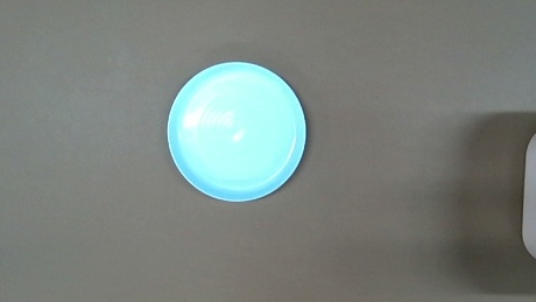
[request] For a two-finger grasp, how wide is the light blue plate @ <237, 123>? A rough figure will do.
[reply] Something like 18 centimetres.
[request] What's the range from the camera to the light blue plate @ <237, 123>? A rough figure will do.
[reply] Approximately 61 centimetres.
